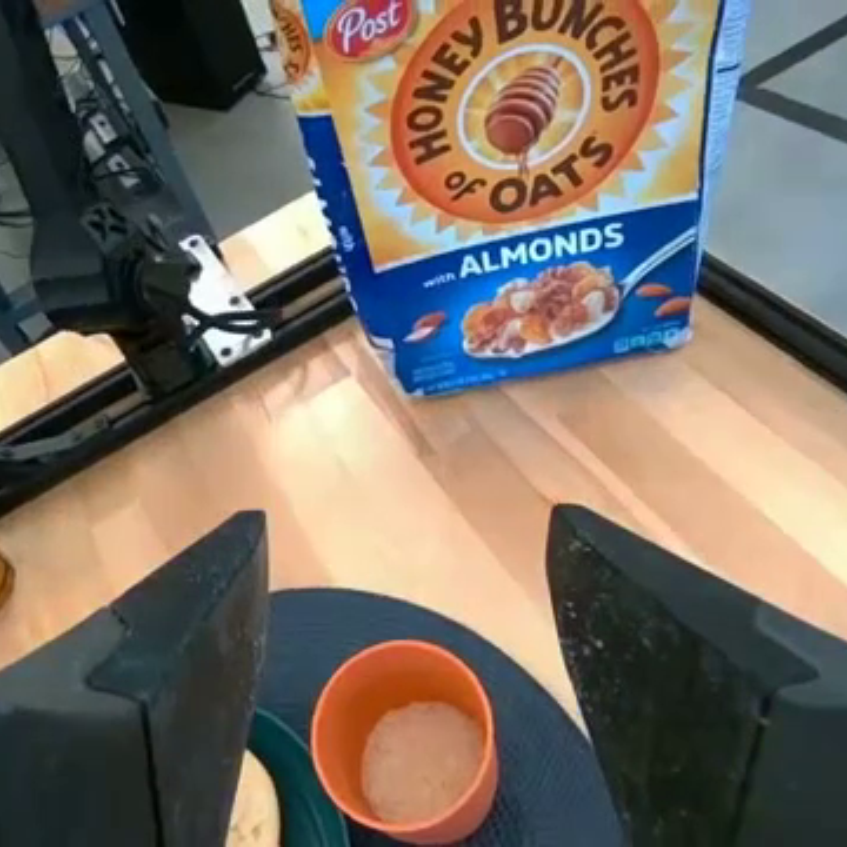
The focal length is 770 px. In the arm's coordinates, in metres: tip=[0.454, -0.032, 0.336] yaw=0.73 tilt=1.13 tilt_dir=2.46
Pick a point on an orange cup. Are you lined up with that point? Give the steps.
Orange cup: pixel (401, 735)
Spot straight below the gripper: below the image
Offset right in the image ≈ -0.077 m
Offset up in the image ≈ 0.091 m
Image right, in the arm's axes = (cos(yaw), sin(yaw)) = (cos(0.73), sin(0.73)) = (0.745, 0.667)
Image up, in the arm's axes = (-sin(yaw), cos(yaw)) = (-0.667, 0.745)
Move = offset right × image right + offset up × image up = -0.077 × (0.745, 0.667) + 0.091 × (-0.667, 0.745) = (-0.118, 0.016) m
Goal = tip + move = (0.454, -0.032) + (-0.118, 0.016) = (0.336, -0.016) m
Distance to move = √((-0.118)² + 0.016²) = 0.119 m
Lined up (within 0.02 m)? 0.119 ≥ 0.02, so no
